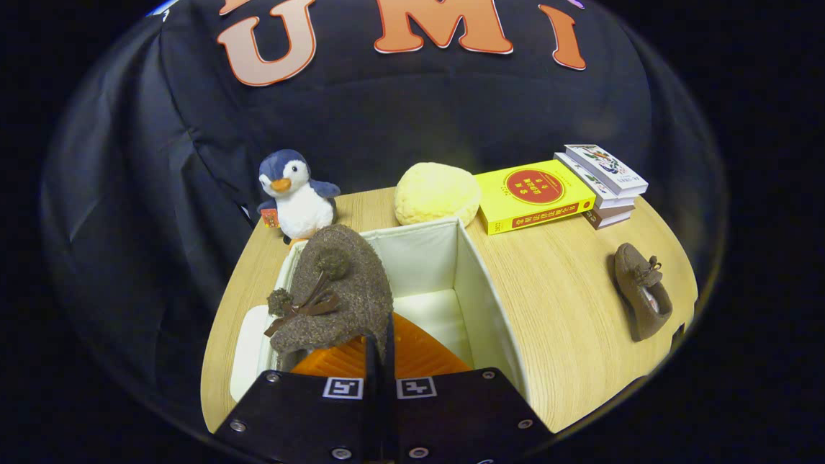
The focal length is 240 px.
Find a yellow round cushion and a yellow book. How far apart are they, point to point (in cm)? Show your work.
Yellow round cushion: at (437, 192), depth ≈ 38.2 cm
Yellow book: at (533, 197), depth ≈ 41.4 cm
Difference across the image ≈ 22.1 cm
Depth difference = 41.4 − 38.2 = 3.2 cm
Distance = √(difference across the image² + depth difference²) = √(22.1² + 3.2²) = 22.3 cm
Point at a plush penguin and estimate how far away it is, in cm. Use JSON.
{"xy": [294, 197], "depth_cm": 42.3}
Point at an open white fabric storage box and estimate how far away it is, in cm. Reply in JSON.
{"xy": [475, 289], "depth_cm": 20.8}
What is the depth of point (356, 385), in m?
0.06
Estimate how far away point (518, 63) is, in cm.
41.5
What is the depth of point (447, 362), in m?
0.08
